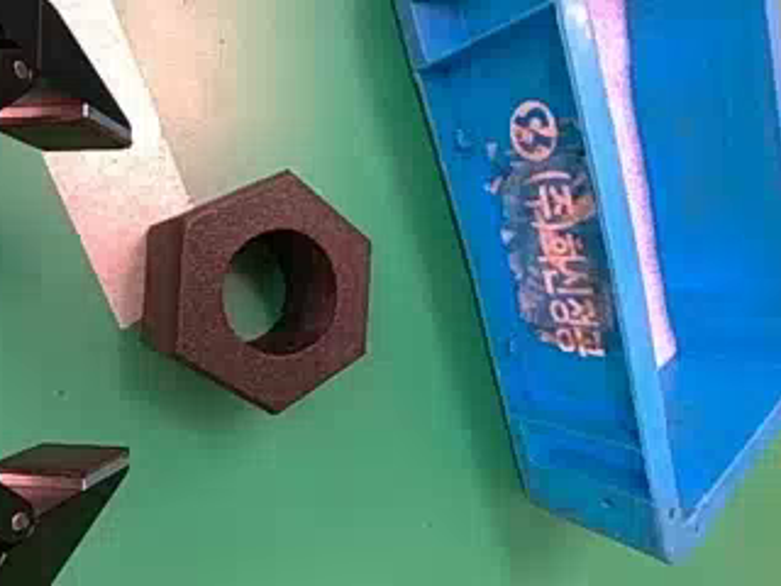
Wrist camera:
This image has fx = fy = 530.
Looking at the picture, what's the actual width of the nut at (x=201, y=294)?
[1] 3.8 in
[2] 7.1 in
[1]
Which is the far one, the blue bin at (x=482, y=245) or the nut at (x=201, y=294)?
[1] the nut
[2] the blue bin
[2]
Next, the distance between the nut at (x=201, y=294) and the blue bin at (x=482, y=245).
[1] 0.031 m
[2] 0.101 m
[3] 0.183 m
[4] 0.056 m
[3]
